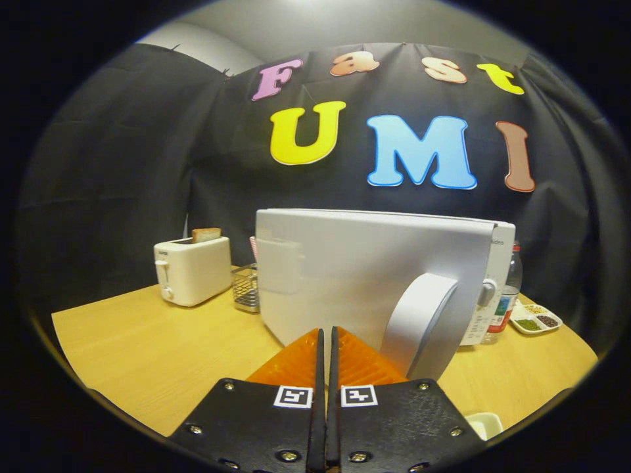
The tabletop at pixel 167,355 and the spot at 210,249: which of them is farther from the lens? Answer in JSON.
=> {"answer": "spot at 210,249"}
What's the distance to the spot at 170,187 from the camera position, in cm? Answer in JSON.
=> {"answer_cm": 79.7}
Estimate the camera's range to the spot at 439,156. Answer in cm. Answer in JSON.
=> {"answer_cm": 52.6}
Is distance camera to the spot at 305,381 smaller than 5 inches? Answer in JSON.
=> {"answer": true}
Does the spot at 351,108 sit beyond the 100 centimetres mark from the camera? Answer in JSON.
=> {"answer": false}
